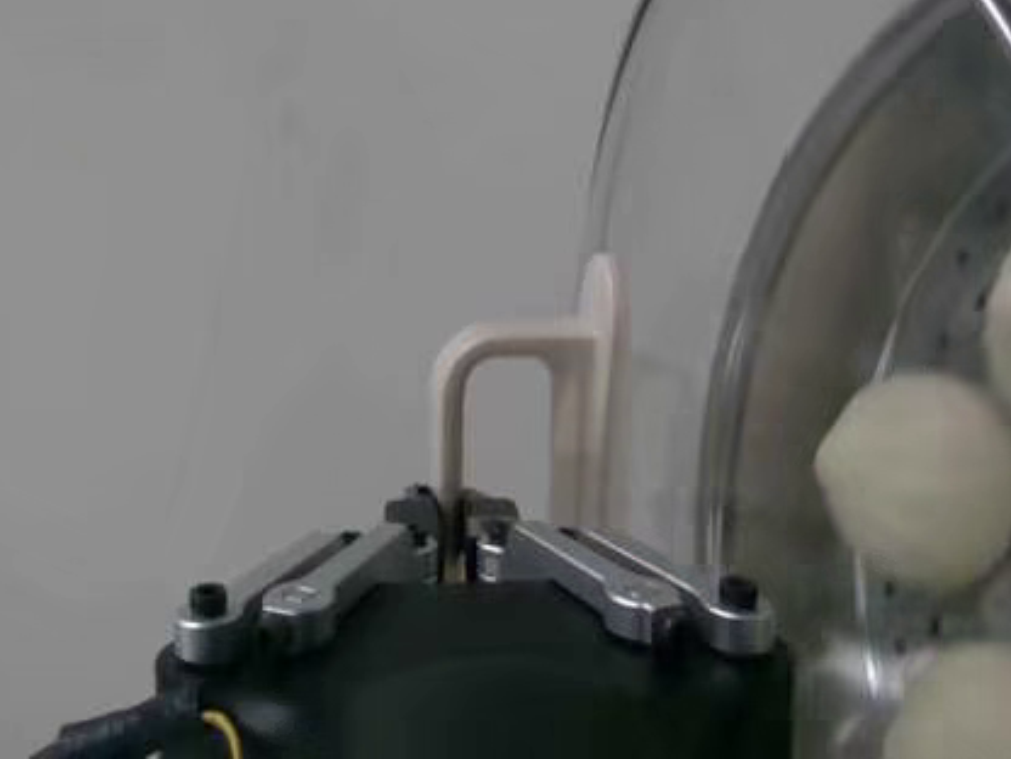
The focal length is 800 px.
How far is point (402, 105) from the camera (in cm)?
51.1
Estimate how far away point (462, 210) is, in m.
0.514
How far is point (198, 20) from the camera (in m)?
0.509
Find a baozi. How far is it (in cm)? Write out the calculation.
Position in the image: (919, 475)
Edge pixels: (918, 373), (918, 589)
Apparent size = 589 - 373 = 216 px
Physical size: about 7.7 cm
Distance from the camera = focal length * physical size / apparent size = 800 * 7.7 / 216 = 28.5 cm
